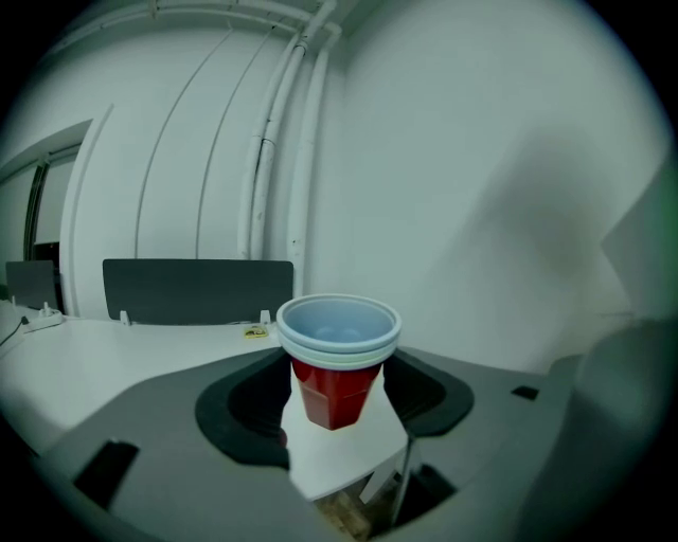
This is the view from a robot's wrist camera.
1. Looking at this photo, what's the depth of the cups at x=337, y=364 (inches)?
around 2.5 in
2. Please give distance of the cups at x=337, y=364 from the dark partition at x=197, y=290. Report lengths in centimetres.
around 63.2 cm
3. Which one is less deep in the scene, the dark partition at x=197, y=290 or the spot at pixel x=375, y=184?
the dark partition at x=197, y=290
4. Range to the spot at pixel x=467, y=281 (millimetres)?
around 345 mm
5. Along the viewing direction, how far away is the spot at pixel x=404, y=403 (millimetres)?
around 66 mm
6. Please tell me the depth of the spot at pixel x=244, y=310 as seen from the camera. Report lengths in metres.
around 0.539 m
